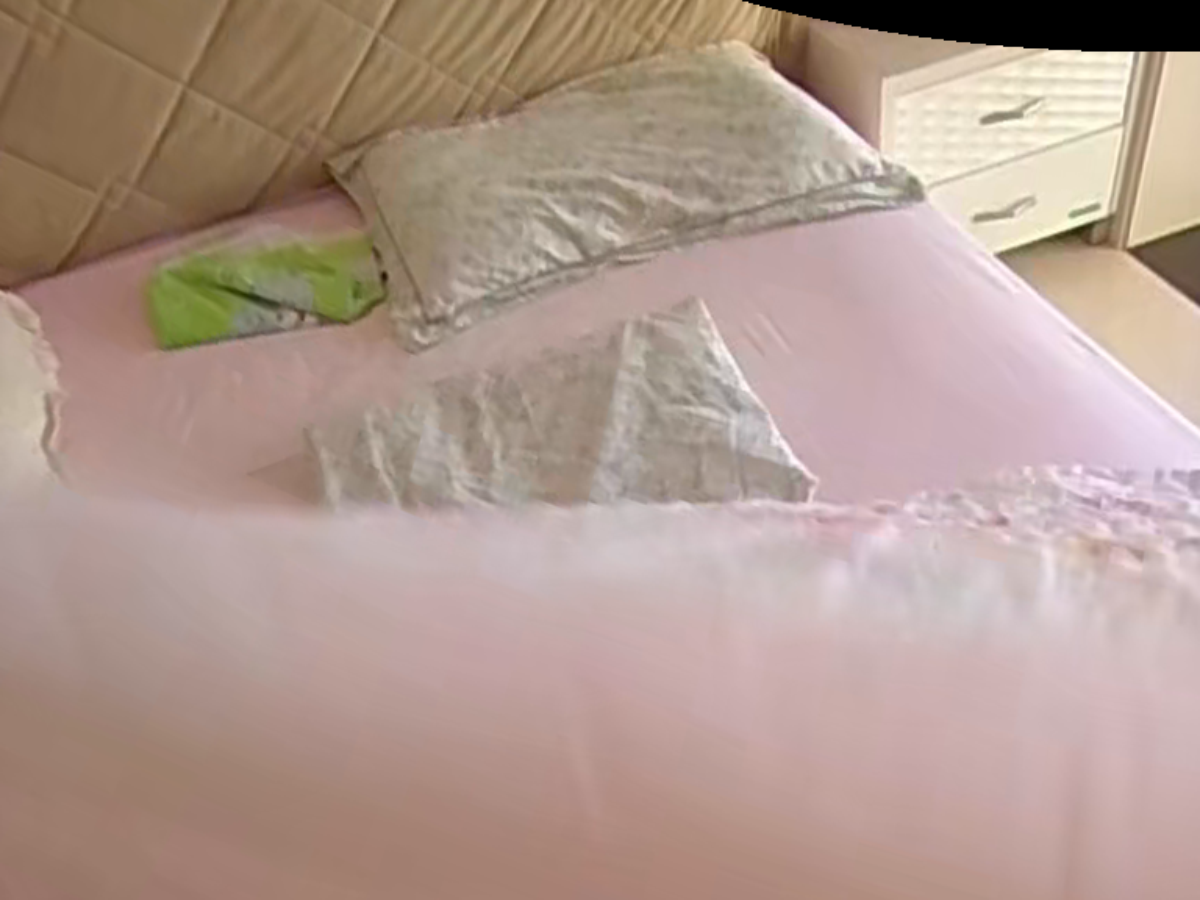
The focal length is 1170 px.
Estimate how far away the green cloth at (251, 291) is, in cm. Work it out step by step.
Endpoints: (145, 303), (380, 267)
Real span: about 34.4 cm
Apparent span = sqrt((380 - 145)^2 + (303 - 267)^2) = 238 px
Depth = focal length * real span / apparent span = 1170 * 34.4 / 238 = 169.1 cm
